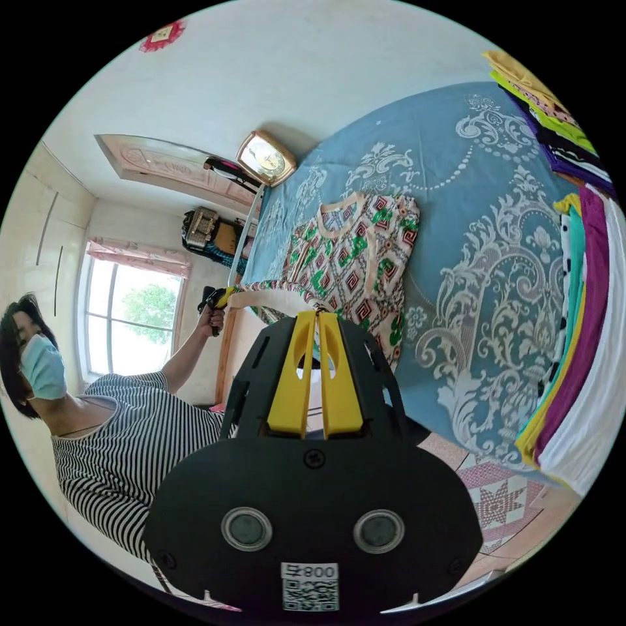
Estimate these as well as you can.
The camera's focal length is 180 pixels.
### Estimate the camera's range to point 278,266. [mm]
Approximately 1053 mm.

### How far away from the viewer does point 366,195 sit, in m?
Around 0.572 m.

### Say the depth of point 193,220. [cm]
I'd estimate 253.2 cm.

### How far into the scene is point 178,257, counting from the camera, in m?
Approximately 3.220 m.

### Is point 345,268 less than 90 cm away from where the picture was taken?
Yes

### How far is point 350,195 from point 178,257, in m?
Approximately 4.132 m.

